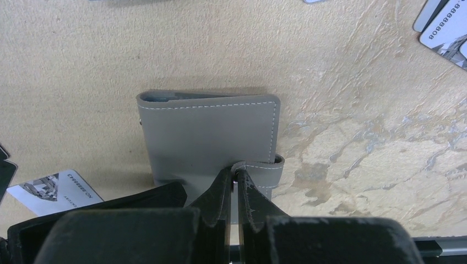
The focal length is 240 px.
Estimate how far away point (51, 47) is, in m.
0.117
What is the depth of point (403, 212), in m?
0.211
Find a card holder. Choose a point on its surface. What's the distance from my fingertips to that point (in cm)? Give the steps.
Where the fingertips would meet: at (234, 177), depth ≈ 14.8 cm
Card holder: at (210, 130), depth ≈ 14.1 cm
Ahead = object depth - fingertip depth = 14.1 - 14.8 = -0.7 cm
Right of the fingertips ≈ -1.5 cm
Down from the fingertips ≈ -2.9 cm
Distance = √(ahead² + right² + down²) = √((-0.7)² + (-1.5)² + (-2.9)²) = 3.3 cm
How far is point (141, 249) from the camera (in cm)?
3.0
